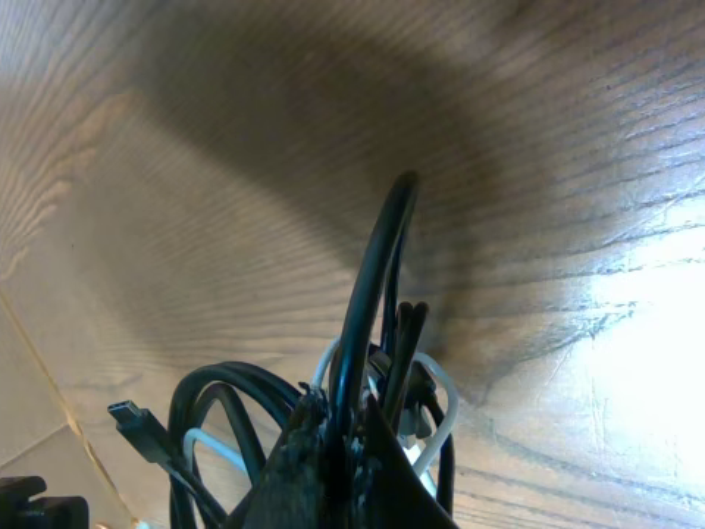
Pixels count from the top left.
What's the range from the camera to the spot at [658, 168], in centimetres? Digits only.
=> 13.0
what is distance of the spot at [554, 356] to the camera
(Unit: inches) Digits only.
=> 6.8
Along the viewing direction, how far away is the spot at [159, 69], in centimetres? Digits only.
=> 24.5
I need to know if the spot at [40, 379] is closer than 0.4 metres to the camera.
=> No.
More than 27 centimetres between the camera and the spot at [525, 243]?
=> No.
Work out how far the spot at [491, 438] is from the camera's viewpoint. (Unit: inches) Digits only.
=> 8.2
